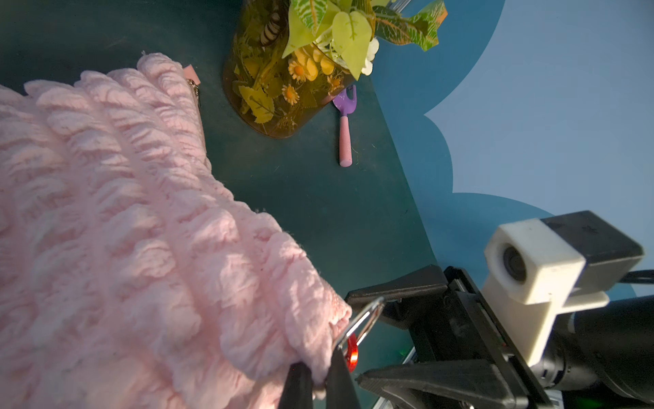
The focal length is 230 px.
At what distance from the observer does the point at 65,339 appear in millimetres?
81

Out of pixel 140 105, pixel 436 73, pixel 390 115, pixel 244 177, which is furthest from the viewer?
pixel 390 115

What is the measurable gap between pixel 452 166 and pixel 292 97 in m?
0.45

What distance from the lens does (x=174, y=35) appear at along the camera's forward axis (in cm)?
30.6

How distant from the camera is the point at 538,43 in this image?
419mm

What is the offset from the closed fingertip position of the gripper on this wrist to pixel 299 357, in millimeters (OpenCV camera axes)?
(-9, -3, -11)

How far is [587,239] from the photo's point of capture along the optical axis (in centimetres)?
12.2

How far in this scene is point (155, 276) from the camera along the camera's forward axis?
3.55 inches

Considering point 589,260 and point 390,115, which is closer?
point 589,260

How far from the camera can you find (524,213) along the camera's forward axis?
49.6 cm

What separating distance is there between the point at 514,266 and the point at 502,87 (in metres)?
0.50

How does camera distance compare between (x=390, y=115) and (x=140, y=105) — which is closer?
(x=140, y=105)

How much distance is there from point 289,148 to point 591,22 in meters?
0.53

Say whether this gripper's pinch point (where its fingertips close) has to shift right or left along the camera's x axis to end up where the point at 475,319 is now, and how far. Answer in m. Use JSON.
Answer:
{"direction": "right", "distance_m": 0.116}

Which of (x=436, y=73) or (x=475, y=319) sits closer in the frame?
(x=475, y=319)

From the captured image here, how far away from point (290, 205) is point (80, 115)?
257mm

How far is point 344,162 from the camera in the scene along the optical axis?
0.45m

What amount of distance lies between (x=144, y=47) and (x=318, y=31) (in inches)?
9.43

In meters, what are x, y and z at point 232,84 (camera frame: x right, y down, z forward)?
(-0.128, -0.177, 0.322)

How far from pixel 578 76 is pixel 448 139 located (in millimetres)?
216

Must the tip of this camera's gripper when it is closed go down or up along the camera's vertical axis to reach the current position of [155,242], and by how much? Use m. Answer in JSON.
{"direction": "up", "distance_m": 0.041}

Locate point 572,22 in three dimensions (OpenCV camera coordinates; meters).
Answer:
(0.423, -0.313, 0.388)

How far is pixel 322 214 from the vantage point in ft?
1.33

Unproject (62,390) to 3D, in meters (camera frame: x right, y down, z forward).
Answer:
(-0.086, 0.053, 0.075)

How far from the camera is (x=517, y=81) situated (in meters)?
0.45

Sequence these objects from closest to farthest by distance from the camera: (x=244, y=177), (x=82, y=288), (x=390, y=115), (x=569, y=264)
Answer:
1. (x=82, y=288)
2. (x=569, y=264)
3. (x=244, y=177)
4. (x=390, y=115)

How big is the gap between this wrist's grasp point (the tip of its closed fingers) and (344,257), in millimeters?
327
